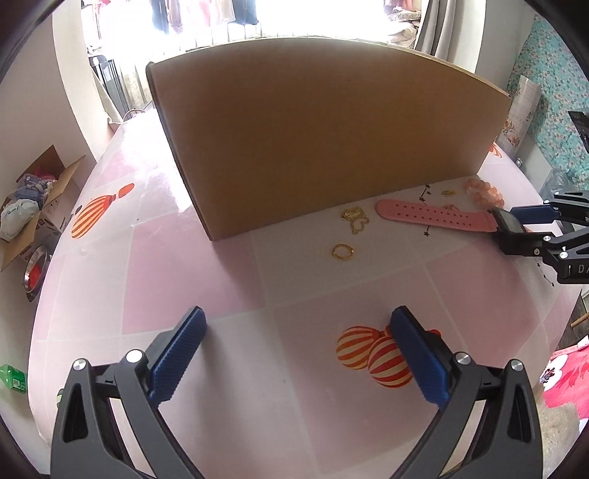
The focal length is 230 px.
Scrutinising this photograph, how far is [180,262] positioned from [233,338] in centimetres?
6.7

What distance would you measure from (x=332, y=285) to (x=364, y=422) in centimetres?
8.2

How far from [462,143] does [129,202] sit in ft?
1.053

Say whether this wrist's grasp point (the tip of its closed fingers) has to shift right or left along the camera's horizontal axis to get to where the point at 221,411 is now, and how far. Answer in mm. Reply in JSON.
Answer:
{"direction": "left", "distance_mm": 38}

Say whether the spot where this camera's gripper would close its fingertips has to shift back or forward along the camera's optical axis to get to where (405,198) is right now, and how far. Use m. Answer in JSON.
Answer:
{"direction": "forward", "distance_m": 0.044}

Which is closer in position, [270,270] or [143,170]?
[270,270]

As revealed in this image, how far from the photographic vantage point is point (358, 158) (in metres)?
0.132

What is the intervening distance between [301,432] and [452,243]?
16.8cm

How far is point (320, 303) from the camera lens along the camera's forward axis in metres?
0.128

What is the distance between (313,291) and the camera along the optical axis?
0.436 ft

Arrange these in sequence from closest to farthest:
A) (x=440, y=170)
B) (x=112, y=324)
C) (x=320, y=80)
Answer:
1. (x=320, y=80)
2. (x=112, y=324)
3. (x=440, y=170)

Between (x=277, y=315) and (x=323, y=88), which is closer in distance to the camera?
(x=323, y=88)

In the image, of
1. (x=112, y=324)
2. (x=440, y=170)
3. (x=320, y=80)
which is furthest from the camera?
(x=440, y=170)

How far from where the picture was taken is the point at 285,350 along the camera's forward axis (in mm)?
113

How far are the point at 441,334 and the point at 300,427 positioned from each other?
0.098m

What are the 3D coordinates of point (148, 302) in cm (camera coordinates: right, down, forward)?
(-9.9, 3.5, 12.7)

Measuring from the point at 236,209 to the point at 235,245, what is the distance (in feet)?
0.088

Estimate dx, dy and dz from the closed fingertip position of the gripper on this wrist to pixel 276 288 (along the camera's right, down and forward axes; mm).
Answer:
(-11, -12, 4)

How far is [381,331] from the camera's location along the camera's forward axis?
0.117m

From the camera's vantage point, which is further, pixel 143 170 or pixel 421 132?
pixel 143 170

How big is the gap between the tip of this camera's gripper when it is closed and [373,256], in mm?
62

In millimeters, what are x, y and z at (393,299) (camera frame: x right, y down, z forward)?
(60, 30, 128)

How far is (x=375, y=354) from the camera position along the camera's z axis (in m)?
0.109

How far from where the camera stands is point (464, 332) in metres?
0.112

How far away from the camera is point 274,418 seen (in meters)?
0.091

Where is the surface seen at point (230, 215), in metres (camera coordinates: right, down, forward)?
(-0.041, -0.022, 0.141)

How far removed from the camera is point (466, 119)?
117mm
